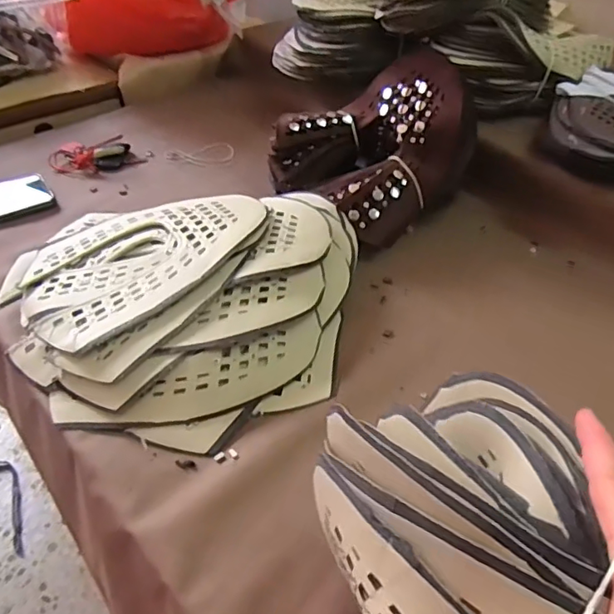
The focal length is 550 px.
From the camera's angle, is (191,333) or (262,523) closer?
(262,523)

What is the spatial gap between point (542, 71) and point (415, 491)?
67.4 cm

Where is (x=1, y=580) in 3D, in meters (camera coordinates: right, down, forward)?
(-0.558, 0.498, 1.041)

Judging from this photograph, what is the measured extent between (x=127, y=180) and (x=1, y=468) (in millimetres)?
784

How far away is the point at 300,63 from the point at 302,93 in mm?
114

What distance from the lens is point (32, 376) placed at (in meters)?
0.503

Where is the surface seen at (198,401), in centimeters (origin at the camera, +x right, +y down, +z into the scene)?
(-9.2, 8.1, 47.6)

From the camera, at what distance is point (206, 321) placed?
0.508m

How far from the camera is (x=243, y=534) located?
410mm

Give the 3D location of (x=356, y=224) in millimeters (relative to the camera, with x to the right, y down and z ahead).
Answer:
(57, -94, 622)

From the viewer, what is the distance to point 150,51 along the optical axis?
3.146 feet

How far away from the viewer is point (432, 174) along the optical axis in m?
0.645

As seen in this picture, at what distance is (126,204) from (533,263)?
0.518 metres

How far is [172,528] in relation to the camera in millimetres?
417

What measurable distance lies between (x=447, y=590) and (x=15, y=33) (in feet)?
3.157

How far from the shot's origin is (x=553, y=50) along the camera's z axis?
705 mm

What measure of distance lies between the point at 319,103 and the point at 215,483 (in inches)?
26.90

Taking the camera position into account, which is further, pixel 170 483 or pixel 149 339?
pixel 149 339

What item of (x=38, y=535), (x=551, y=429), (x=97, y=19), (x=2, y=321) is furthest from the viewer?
(x=38, y=535)

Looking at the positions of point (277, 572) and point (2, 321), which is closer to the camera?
point (277, 572)

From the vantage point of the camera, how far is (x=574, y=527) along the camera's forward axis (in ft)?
0.814

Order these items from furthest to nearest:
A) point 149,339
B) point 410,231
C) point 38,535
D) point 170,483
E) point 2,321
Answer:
point 38,535
point 410,231
point 2,321
point 149,339
point 170,483

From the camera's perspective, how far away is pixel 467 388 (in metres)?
0.343
